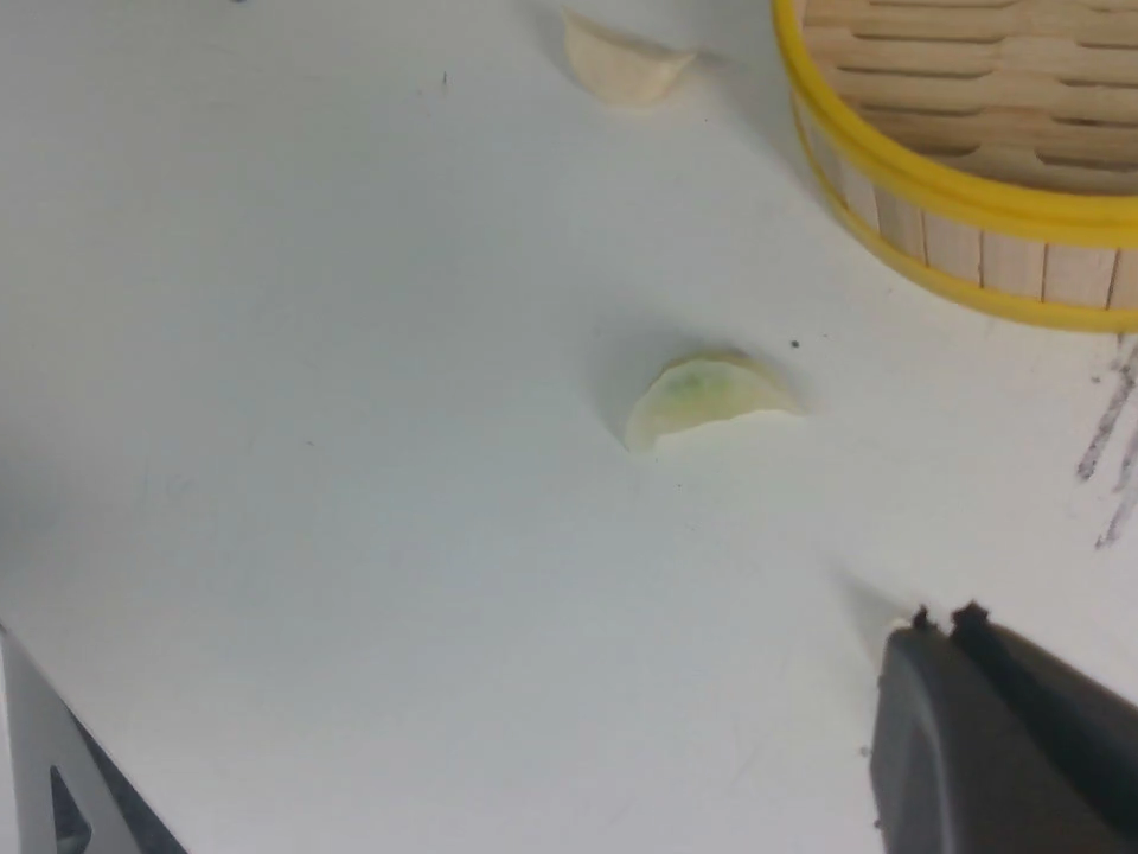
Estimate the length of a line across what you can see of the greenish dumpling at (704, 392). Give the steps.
Real span ≈ 5.3 cm
Edge pixels: (630, 412), (777, 374)
Span in the image = √((777 − 630)² + (412 − 374)²) = 152 px
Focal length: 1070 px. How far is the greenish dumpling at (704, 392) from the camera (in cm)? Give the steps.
Distance from the camera = focal length × real span ÷ span in the image = 1070 × 5.3 ÷ 152 = 37.3 cm
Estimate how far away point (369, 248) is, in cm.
47.4
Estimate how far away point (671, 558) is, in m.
0.369
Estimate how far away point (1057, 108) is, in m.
0.344
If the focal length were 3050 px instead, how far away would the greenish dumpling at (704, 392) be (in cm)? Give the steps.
Distance from the camera = focal length × real span ÷ span in the image = 3050 × 5.3 ÷ 152 = 106.3 cm
